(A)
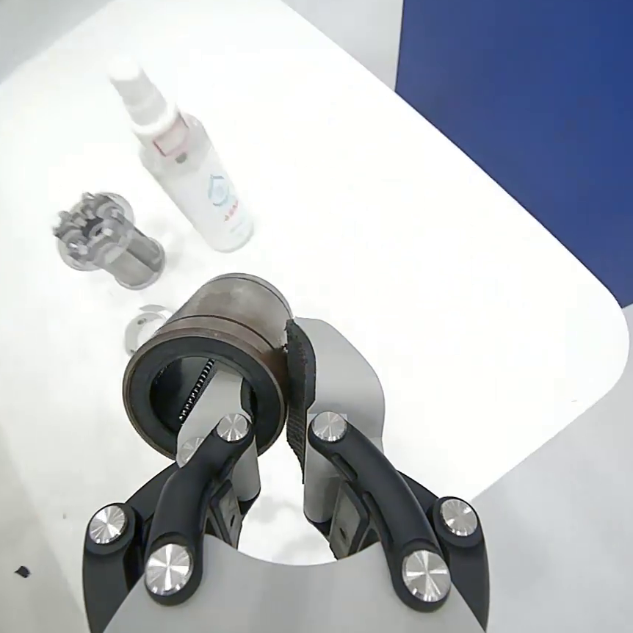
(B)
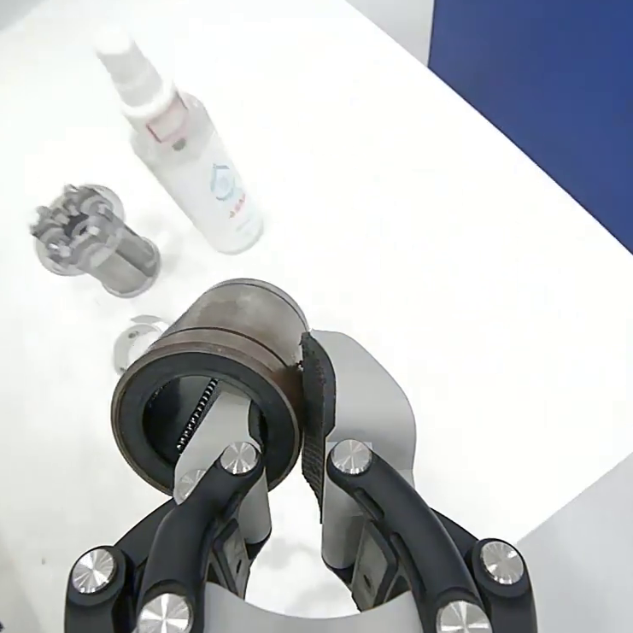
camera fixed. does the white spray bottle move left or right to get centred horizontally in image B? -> right
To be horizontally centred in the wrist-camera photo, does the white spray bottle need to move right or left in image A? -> right
